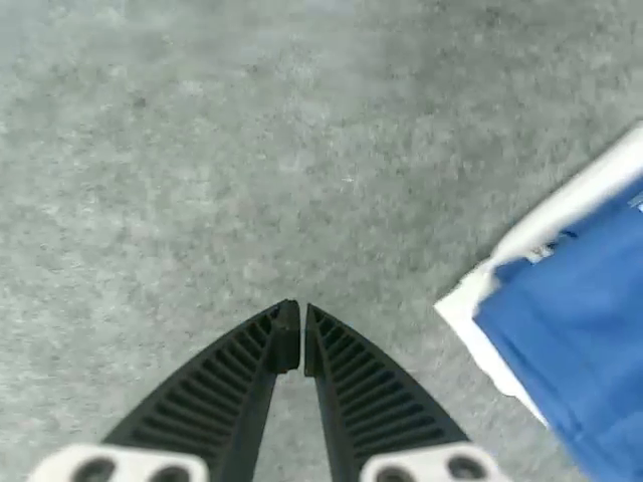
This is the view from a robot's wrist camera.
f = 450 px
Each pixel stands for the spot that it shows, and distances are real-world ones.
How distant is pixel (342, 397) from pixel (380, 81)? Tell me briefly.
Roughly 5.9 inches in a straight line.
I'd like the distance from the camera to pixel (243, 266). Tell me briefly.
Around 8.9 inches.
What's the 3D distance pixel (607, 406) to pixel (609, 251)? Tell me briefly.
Approximately 2.9 inches.
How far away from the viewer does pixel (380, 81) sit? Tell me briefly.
Close to 8.0 inches.
